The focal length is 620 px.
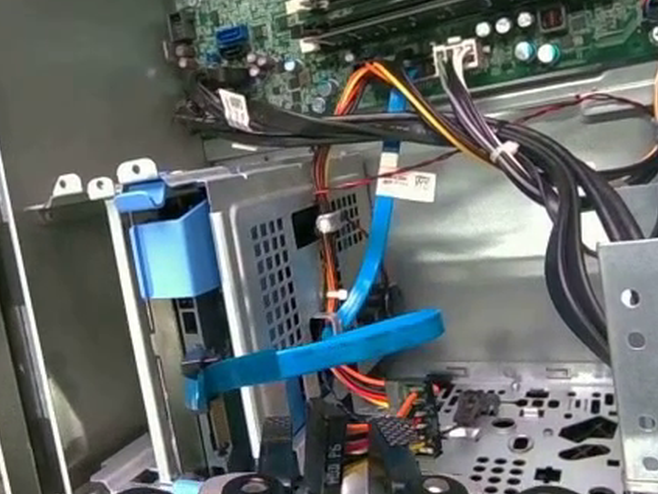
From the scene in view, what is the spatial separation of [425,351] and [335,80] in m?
0.16

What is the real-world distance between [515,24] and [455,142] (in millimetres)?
72

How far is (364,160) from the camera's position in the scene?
32.8 centimetres

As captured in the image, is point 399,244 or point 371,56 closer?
point 371,56

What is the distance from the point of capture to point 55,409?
23.3 centimetres

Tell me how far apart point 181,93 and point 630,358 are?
277 millimetres

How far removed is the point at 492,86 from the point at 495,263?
0.09 metres

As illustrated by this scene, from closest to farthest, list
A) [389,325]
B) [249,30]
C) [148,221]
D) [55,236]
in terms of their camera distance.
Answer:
[389,325], [148,221], [55,236], [249,30]

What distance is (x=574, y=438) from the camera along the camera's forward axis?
26.4 centimetres

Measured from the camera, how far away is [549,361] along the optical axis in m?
0.32

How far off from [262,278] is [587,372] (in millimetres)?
180

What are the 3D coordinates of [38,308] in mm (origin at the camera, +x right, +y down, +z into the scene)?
(-110, 23, 230)

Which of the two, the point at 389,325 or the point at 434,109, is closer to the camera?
the point at 389,325

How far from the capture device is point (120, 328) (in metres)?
0.29

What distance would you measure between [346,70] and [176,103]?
9.9 cm

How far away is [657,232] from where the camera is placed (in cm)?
20.7

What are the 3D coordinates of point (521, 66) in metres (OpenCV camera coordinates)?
(0.087, -0.082, 0.278)

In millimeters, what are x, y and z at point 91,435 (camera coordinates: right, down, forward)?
(-99, 79, 257)

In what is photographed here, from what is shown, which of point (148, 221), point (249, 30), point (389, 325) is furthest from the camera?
point (249, 30)

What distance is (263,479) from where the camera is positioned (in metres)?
0.12

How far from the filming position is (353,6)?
299 mm

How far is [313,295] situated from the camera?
0.878 feet

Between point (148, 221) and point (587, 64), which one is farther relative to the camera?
point (587, 64)
